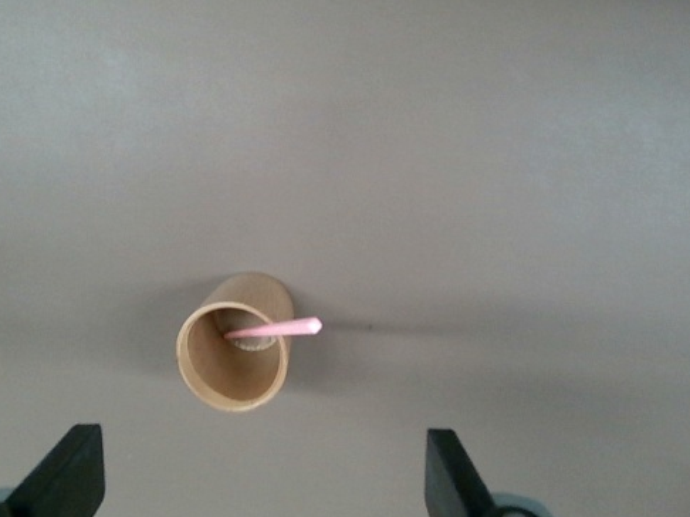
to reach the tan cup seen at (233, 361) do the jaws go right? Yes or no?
no
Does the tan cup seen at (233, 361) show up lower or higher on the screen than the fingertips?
higher
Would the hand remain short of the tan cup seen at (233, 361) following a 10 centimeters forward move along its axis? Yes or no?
yes
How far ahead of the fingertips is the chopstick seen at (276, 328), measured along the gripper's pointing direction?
20.2 centimeters
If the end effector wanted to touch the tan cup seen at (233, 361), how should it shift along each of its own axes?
left 4.9 centimeters, down 8.1 centimeters, forward 30.6 centimeters
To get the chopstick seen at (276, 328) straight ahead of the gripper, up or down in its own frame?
down
